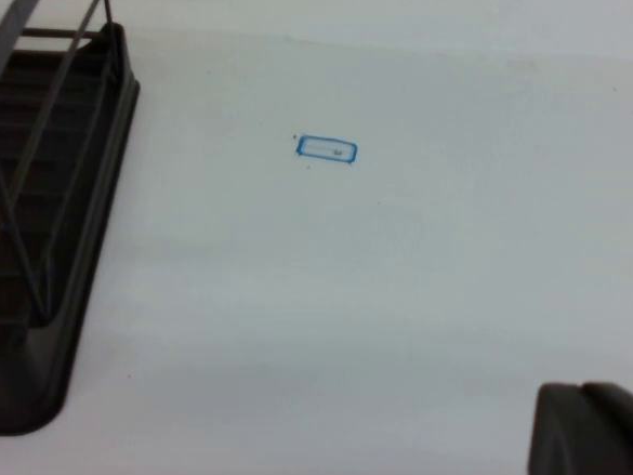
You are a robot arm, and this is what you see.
<question>What is the depth value of the label at (x=326, y=149)? Round it.</question>
<answer>41 cm.</answer>
<question>What is the depth value of the spot at pixel (x=615, y=412)? Round it.</question>
<answer>10 cm.</answer>
<question>What is the depth value of the spot at pixel (x=200, y=237)? Round it.</question>
<answer>34 cm.</answer>
<question>What is the depth value of the spot at pixel (x=565, y=77)? Round it.</question>
<answer>51 cm.</answer>
<question>What is the depth value of the spot at pixel (x=414, y=7)? Round it.</question>
<answer>52 cm.</answer>
<question>What is the depth value of the spot at pixel (x=493, y=33)? Round it.</question>
<answer>53 cm.</answer>
